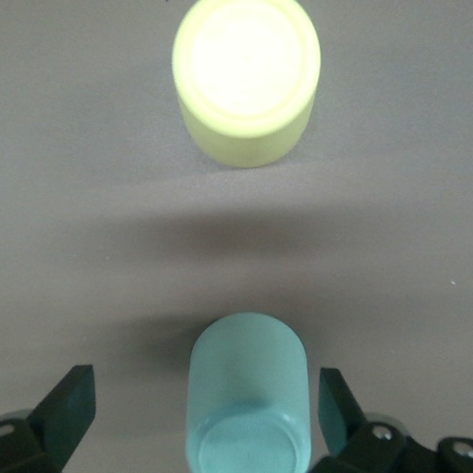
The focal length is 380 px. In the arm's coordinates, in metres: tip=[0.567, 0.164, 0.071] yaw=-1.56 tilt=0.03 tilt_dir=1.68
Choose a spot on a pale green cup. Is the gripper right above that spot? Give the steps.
Pale green cup: at (245, 395)
Where the gripper would land: (221, 322)
Gap right in the picture ≈ 0.015 m
Gap up in the picture ≈ -0.009 m
Picture right, in the arm's axes = (cos(yaw), sin(yaw)) = (cos(-1.56), sin(-1.56)) = (0.011, -1.000)
Picture up, in the arm's axes = (-sin(yaw), cos(yaw)) = (1.000, 0.011)
Move = gap right · picture right + gap up · picture up = 0.015 · (0.011, -1.000) + (-0.009) · (1.000, 0.011) = (-0.009, -0.015) m
Goal = tip + move = (0.567, 0.164) + (-0.009, -0.015) = (0.558, 0.149) m
Distance to move = √((-0.009)² + (-0.015)²) = 0.017 m
Lined up (within 0.02 m)? 0.017 < 0.02, so yes
